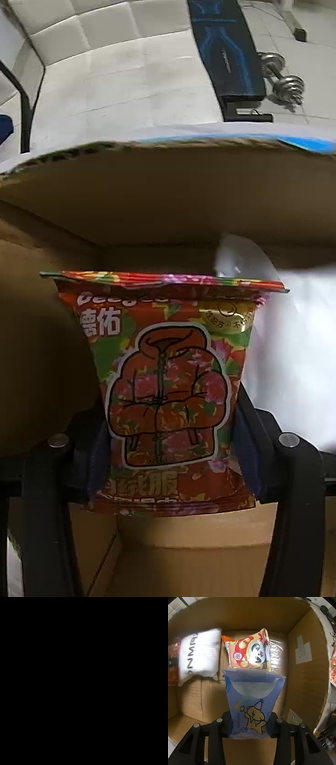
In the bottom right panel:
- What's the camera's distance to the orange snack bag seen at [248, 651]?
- 11 centimeters
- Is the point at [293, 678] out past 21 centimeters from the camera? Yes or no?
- no
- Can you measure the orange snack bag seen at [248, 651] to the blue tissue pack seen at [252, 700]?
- 7 centimeters
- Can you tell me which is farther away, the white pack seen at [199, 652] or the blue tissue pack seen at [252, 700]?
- the white pack
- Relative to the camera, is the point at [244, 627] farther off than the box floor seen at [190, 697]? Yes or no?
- no
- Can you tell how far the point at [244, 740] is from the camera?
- 13 centimeters
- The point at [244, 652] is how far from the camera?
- 11 centimeters
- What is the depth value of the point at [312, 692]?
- 8 centimeters
